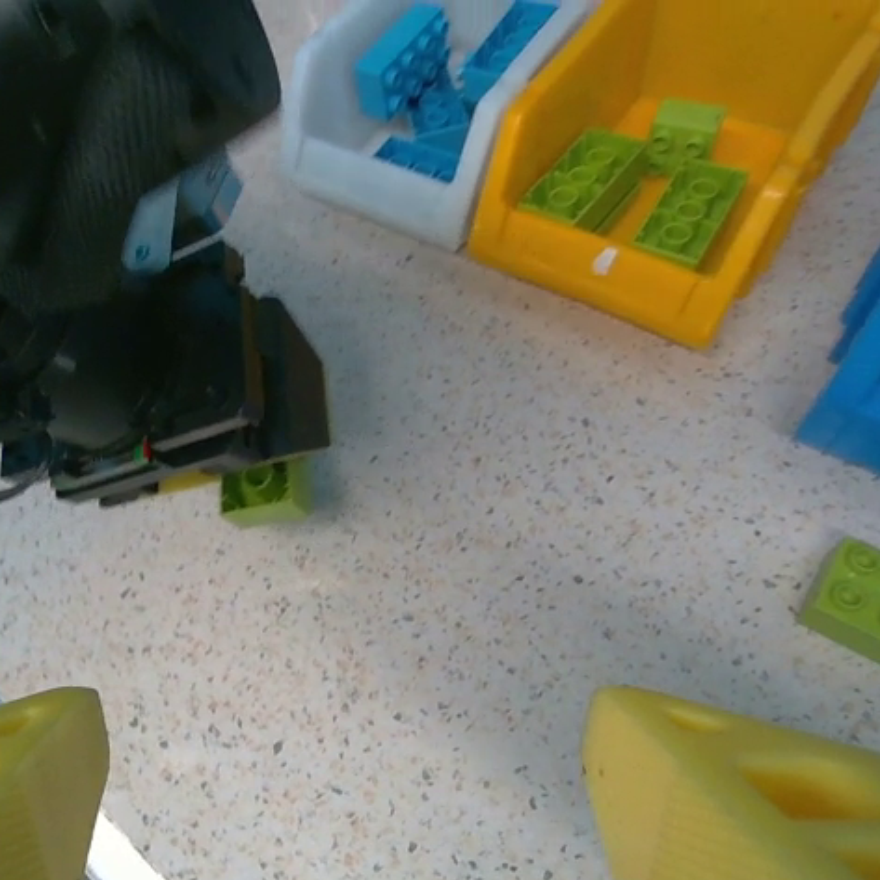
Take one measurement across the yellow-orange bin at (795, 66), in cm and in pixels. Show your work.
True span ≈ 12.4 cm
Edges: (542, 69), (812, 180)
Span in the image = √((812 − 542)² + (180 − 69)²) = 292 px
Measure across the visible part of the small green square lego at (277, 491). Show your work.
True span ≈ 3.6 cm
Edges: (222, 500), (312, 487)
Span in the image = √((312 − 222)² + (500 − 487)²) = 91 px
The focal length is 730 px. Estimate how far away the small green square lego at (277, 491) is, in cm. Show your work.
Depth = focal length × true span ÷ span in the image = 730 × 3.6 ÷ 91 = 28.9 cm
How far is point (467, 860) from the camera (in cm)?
25.4
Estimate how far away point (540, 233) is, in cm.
33.2
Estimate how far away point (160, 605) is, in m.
0.32
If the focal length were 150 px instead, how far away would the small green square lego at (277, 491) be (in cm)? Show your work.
Depth = focal length × true span ÷ span in the image = 150 × 3.6 ÷ 91 = 5.9 cm
